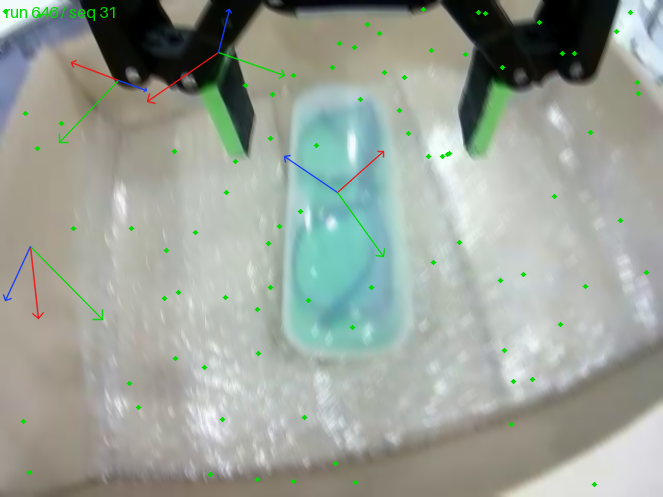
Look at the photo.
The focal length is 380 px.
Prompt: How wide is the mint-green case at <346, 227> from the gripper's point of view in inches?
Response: 2.6

